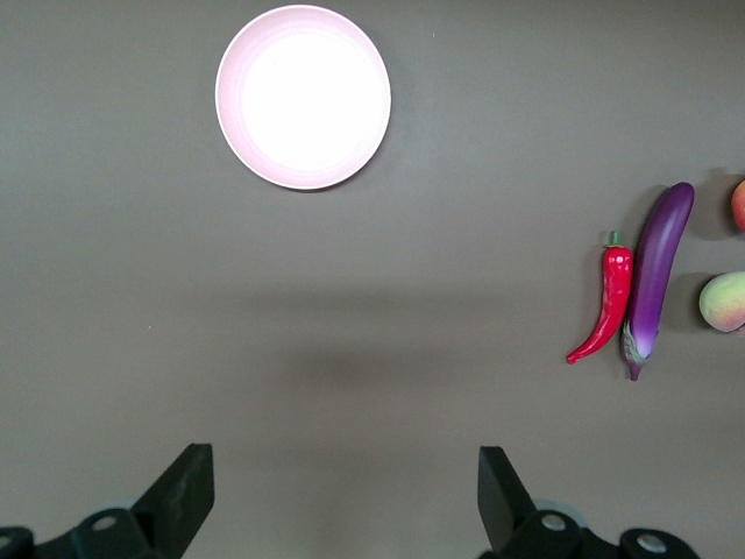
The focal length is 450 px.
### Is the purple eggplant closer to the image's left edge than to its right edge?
no

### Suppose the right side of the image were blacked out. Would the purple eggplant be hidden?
yes

